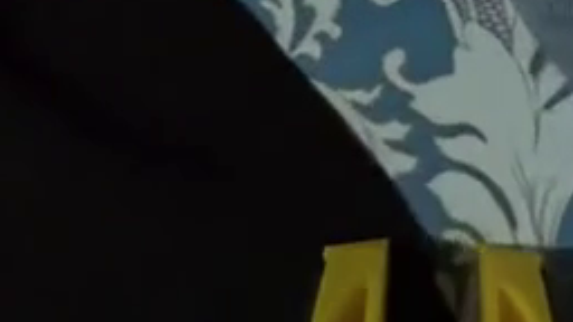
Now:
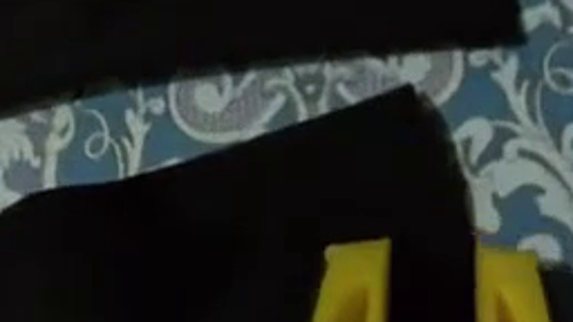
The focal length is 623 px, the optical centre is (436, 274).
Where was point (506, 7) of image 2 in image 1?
out of view
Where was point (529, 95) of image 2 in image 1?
out of view
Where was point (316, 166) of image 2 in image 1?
out of view
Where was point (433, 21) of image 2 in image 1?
out of view
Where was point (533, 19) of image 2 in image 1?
out of view
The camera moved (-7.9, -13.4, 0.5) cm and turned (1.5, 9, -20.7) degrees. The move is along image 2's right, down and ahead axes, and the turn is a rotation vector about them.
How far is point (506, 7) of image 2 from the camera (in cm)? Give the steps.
Same point in image 1: out of view, so can't triangulate
Depth by eye ~ 21.9 cm
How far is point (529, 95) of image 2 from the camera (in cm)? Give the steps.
Same point in image 1: out of view, so can't triangulate
Depth by eye ~ 21.9 cm
